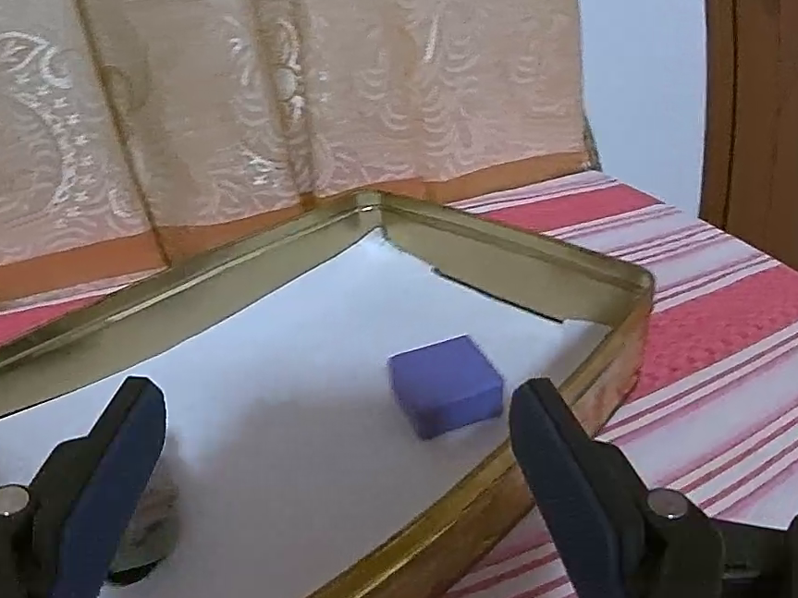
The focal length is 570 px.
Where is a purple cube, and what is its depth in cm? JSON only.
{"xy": [444, 384], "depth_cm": 22.3}
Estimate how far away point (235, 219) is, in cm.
41.2
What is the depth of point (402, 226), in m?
0.350
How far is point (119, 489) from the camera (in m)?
0.085
